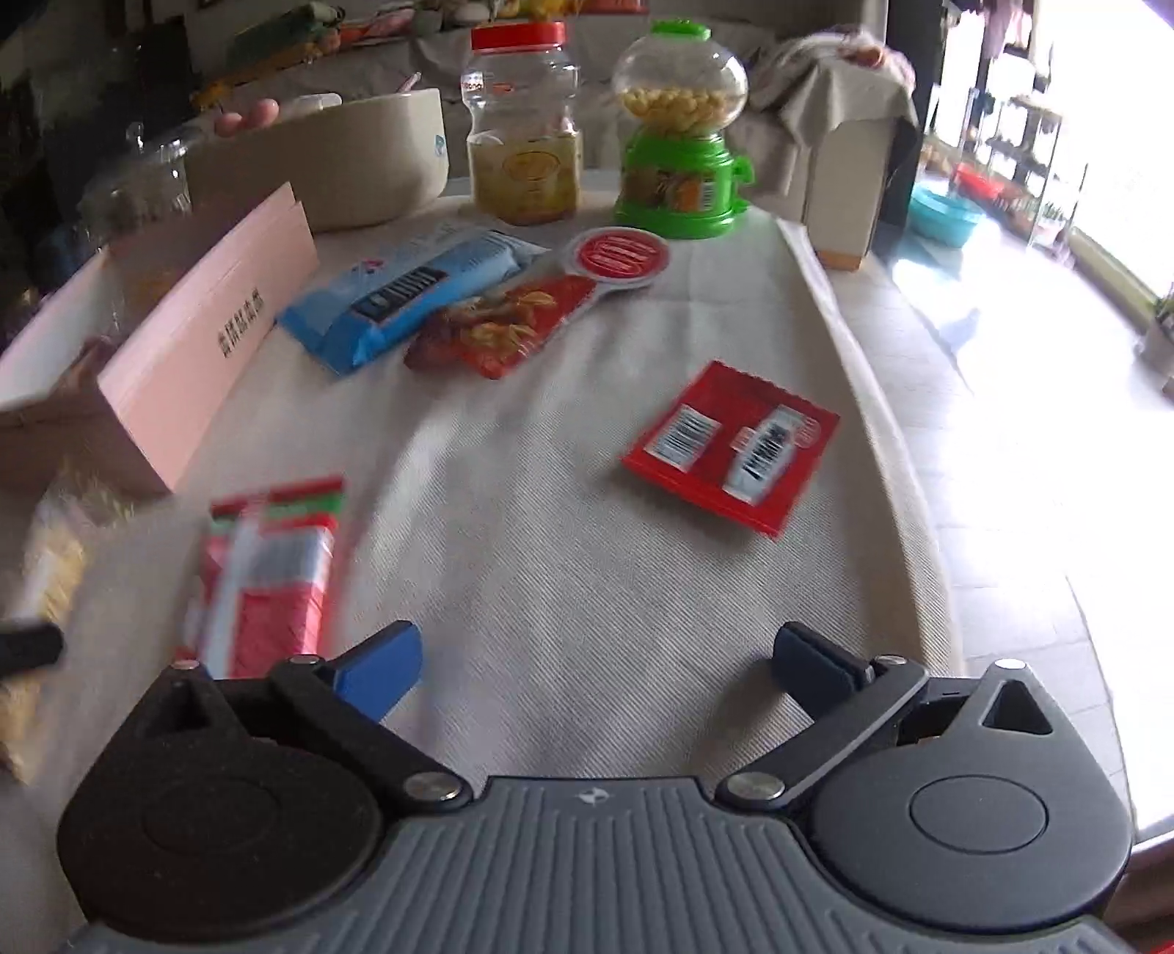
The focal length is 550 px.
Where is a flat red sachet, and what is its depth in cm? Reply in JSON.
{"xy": [734, 444], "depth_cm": 19.8}
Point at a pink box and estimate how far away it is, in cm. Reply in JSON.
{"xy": [197, 344], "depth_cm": 20.5}
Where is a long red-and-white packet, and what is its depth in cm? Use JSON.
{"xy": [268, 573], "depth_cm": 16.1}
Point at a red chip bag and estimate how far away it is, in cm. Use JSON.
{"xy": [513, 323], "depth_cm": 23.9}
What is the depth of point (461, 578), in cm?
16.7
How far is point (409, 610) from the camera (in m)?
0.159
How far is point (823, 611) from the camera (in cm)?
15.6
